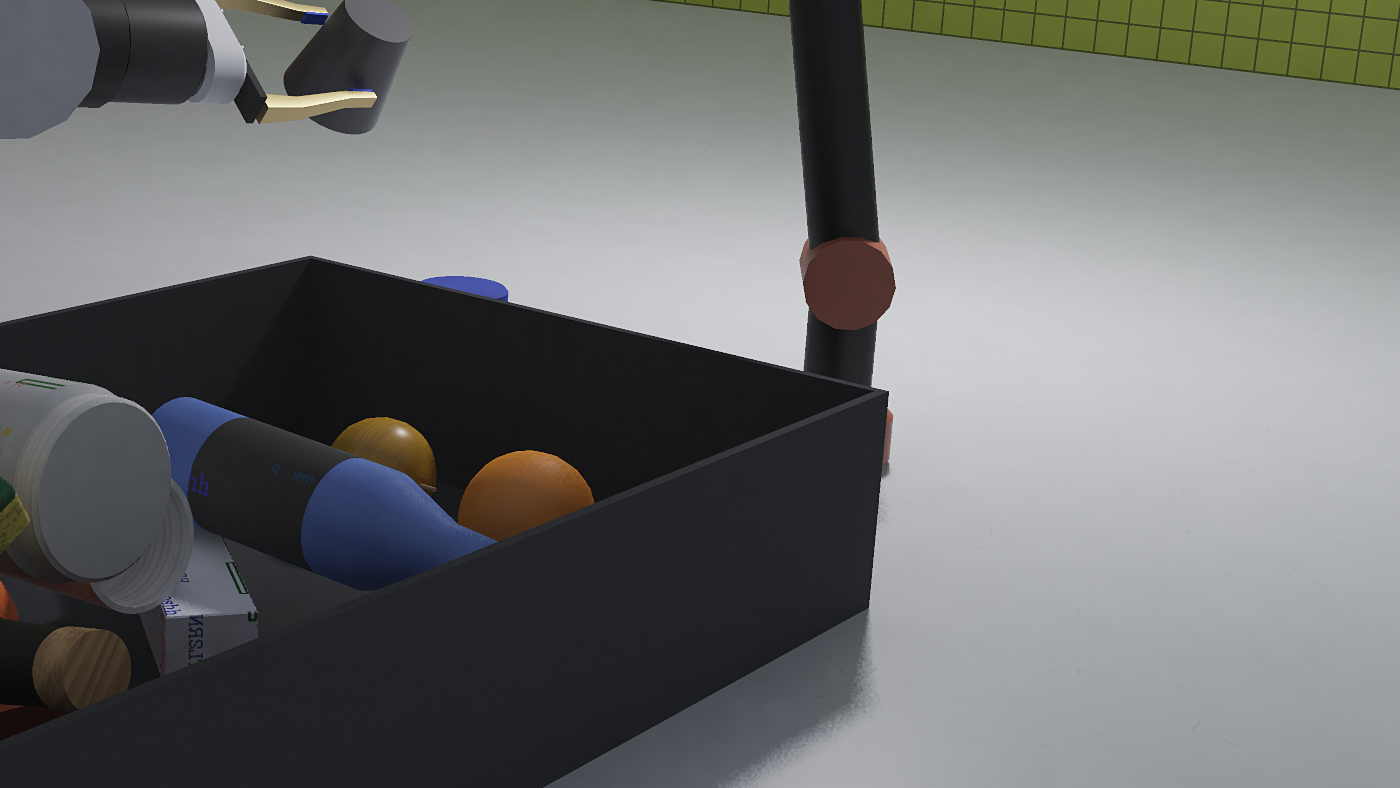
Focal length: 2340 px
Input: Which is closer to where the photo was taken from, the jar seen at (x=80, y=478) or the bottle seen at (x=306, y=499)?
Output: the jar
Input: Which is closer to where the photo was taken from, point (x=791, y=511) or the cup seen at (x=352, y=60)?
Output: point (x=791, y=511)
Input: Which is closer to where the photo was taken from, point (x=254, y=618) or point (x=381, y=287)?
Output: point (x=254, y=618)
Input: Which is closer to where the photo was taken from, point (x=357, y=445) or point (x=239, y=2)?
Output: point (x=357, y=445)
